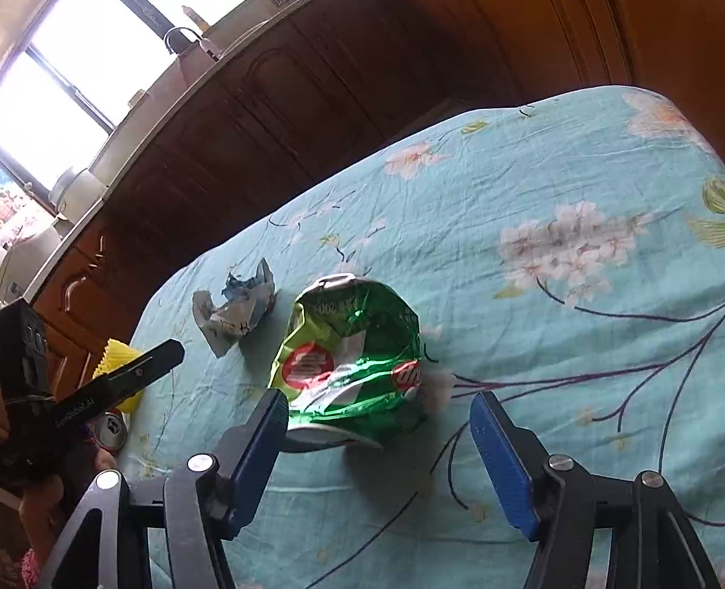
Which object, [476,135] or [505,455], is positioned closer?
[505,455]

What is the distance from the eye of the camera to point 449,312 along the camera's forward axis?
0.172 m

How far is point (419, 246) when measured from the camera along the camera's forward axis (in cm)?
21.3

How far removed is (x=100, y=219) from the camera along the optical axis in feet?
3.521

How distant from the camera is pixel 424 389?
15.6 cm

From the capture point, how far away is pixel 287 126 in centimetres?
123.2

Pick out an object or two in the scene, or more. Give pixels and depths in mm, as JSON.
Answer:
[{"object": "green wrapper", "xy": [351, 355], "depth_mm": 155}]

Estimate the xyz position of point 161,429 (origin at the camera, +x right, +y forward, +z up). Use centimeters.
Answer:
(-21.1, 29.2, -13.7)

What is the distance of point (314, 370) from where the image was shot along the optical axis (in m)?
0.157

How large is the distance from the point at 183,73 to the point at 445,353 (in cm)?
190.7

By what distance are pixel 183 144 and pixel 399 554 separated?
1447mm

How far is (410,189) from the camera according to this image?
26.0 cm

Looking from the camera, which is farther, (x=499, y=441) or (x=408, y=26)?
(x=408, y=26)

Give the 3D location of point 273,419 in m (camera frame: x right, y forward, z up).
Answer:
(-0.030, 0.105, -0.041)

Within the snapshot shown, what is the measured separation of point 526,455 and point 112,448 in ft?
1.609

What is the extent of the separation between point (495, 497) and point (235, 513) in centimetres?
9.5

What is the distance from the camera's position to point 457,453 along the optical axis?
12.8cm

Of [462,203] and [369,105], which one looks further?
[369,105]
